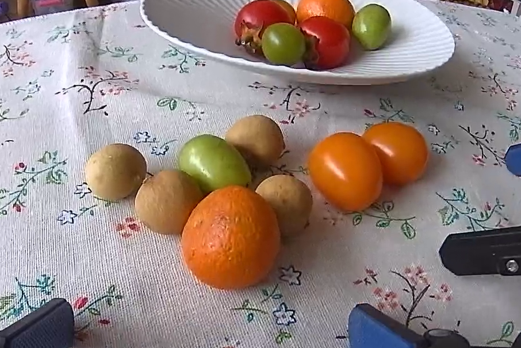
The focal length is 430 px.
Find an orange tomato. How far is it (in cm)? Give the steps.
Location: (343, 167)
Edges: (323, 140), (373, 202)
Apparent size = sqrt((373 - 323)^2 + (202 - 140)^2) = 80 px
True size: about 3.4 cm
Depth = focal length * true size / apparent size = 430 * 3.4 / 80 = 18.3 cm
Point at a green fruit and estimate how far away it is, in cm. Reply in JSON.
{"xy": [372, 21], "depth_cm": 24.7}
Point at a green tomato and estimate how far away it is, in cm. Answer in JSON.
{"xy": [282, 39], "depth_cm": 22.8}
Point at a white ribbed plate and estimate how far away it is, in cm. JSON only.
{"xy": [193, 8], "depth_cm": 27.9}
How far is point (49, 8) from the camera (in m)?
1.043
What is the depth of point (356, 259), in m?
0.167
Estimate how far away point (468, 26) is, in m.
0.377
